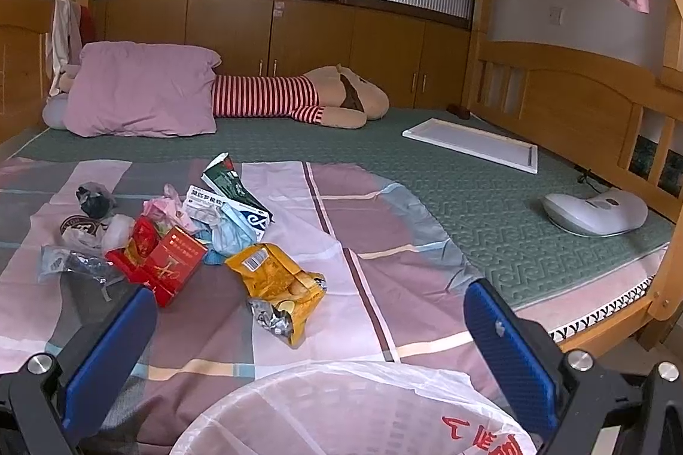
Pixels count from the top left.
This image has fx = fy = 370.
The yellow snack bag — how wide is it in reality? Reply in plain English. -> Edge to edge, the yellow snack bag spans 11.3cm.
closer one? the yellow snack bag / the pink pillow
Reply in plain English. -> In the depth comparison of the yellow snack bag and the pink pillow, the closer one is the yellow snack bag.
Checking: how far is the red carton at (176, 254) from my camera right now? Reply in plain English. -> The range from the camera to the red carton at (176, 254) is 43.7cm.
